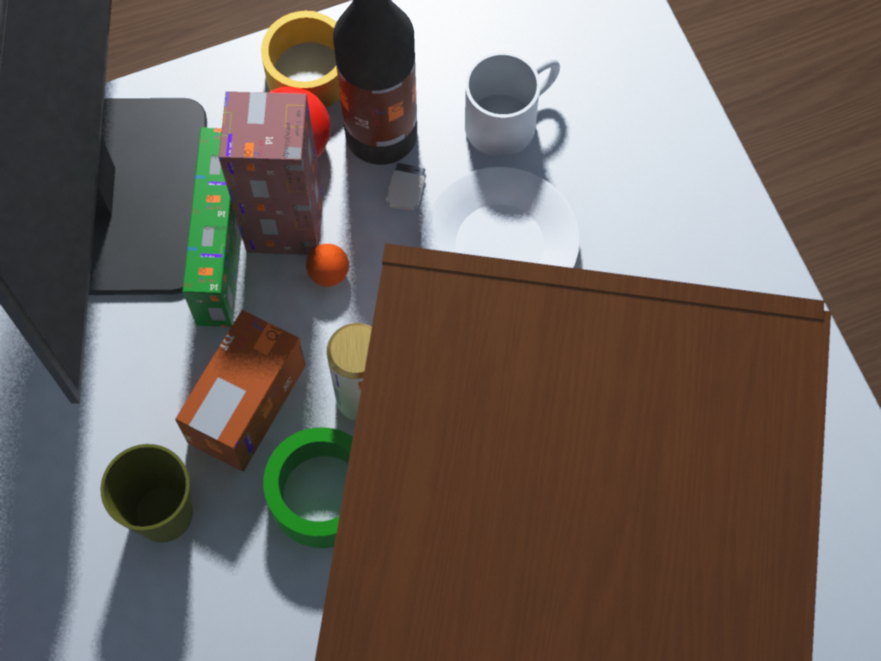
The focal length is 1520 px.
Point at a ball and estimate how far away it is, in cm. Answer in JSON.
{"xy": [327, 264], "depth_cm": 148.5}
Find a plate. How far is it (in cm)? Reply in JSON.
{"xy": [502, 219], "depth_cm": 154.4}
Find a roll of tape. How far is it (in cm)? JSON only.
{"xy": [294, 35], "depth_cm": 160.6}
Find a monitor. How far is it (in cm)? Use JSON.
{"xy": [78, 168], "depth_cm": 135.5}
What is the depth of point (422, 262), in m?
0.715
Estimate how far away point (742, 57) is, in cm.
255.6
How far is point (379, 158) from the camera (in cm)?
155.8
